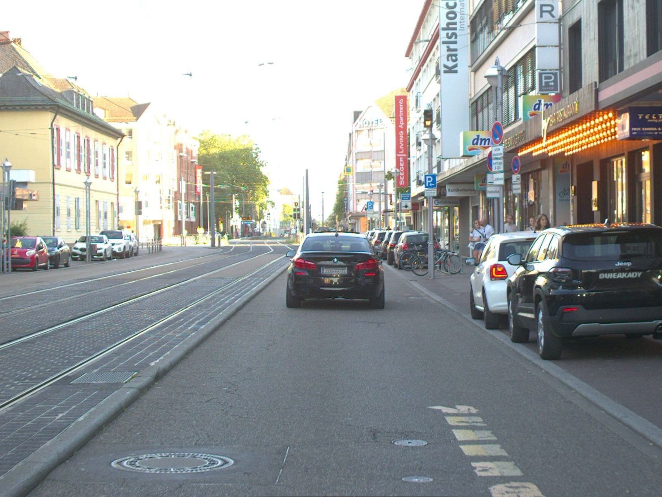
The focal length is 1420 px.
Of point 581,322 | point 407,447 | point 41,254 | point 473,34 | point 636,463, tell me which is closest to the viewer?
point 636,463

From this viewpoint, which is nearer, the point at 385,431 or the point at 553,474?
the point at 553,474

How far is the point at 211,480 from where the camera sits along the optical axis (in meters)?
8.67

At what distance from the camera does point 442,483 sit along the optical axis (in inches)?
345

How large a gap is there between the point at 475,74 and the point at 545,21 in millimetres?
18155

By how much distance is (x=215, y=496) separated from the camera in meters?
8.21

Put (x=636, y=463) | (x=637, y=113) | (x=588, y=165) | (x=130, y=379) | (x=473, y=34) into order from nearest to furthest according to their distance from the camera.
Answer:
(x=636, y=463), (x=130, y=379), (x=637, y=113), (x=588, y=165), (x=473, y=34)

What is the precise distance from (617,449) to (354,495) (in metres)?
2.59

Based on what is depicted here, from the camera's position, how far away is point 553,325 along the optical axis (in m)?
16.4

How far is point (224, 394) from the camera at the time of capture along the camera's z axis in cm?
1309

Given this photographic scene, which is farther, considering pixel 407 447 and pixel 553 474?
pixel 407 447

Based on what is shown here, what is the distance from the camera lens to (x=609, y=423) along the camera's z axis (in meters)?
11.4

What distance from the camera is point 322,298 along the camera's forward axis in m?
26.8

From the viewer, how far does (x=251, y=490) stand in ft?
27.4

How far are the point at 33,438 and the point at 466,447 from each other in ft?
10.0

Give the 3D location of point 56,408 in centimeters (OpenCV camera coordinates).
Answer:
(-223, 129, 1156)

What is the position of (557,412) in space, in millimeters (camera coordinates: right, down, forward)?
(1936, 1389, 12074)

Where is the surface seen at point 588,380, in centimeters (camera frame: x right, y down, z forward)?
(262, 134, 1441)

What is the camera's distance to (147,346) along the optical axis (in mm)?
17456

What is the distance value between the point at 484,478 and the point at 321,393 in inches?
179

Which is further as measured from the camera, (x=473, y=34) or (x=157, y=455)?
(x=473, y=34)

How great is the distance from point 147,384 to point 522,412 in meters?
3.50

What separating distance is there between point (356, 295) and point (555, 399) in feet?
42.9
